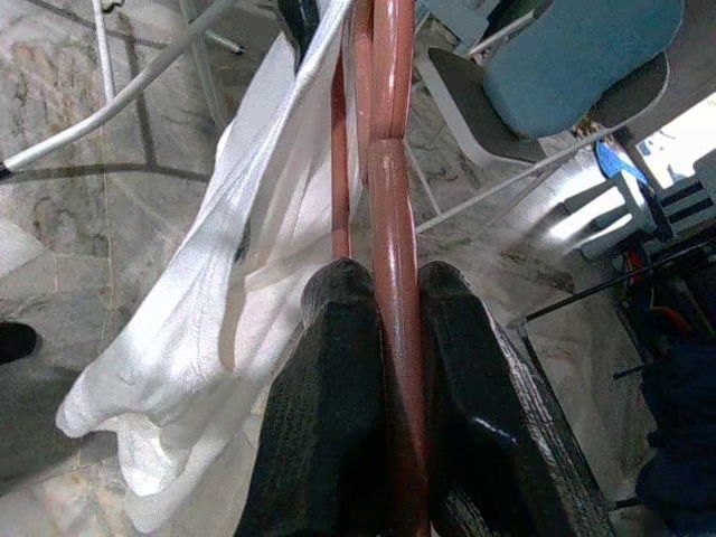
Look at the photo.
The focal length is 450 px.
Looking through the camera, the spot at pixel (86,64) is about 101.9 centimeters away.
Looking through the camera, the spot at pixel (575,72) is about 101.1 centimeters away.
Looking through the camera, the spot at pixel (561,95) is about 102.3 centimeters away.
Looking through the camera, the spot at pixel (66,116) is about 93.6 centimeters away.
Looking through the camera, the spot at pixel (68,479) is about 68.5 centimeters away.
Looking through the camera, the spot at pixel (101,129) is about 95.5 centimeters away.
